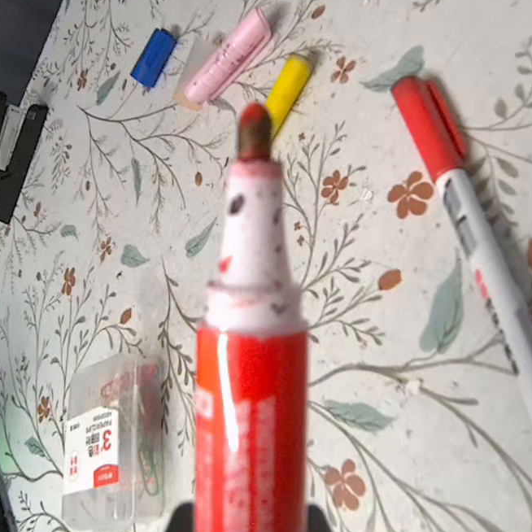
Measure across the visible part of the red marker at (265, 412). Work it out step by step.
True span ≈ 1.3 cm
Endpoints: (196, 412), (306, 413)
Span in the image = √((306 − 196)² + (413 − 412)²) = 110 px
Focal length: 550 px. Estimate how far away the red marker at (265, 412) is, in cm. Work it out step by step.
Distance = focal length × true span / span in the image = 550 × 1.3 / 110 = 6.5 cm
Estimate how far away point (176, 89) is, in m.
0.329
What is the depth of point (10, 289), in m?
0.441
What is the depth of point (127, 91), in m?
0.382
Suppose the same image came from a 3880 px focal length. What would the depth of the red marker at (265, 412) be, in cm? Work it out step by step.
Distance = focal length × true span / span in the image = 3880 × 1.3 / 110 = 45.9 cm
